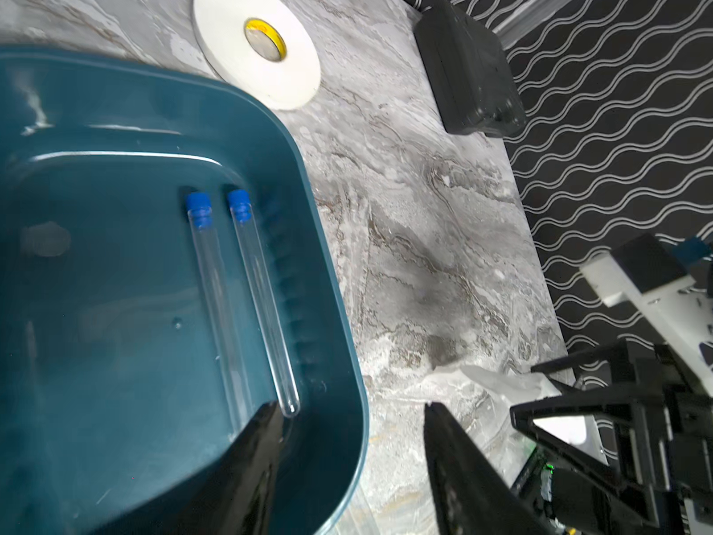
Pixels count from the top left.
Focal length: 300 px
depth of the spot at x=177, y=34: 228 millimetres.
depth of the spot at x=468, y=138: 540 millimetres.
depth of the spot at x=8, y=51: 114 millimetres.
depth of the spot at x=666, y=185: 519 millimetres.
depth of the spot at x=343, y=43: 362 millimetres.
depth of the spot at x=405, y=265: 352 millimetres.
